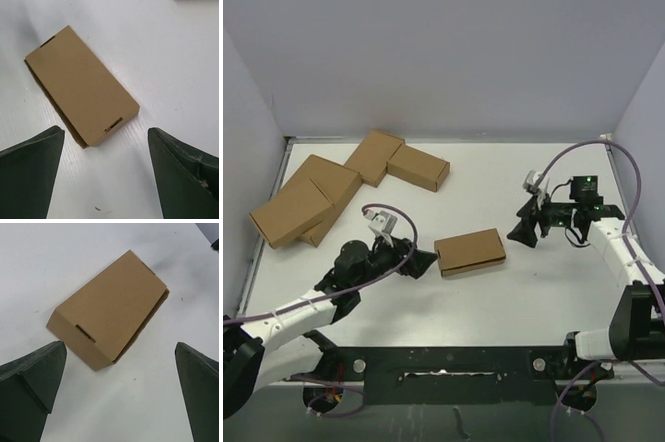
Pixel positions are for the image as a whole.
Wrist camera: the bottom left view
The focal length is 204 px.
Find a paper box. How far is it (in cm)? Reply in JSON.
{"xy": [109, 311], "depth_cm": 26.7}
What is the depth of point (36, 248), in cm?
31.3
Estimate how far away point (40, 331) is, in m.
0.26
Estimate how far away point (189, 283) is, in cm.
48.7
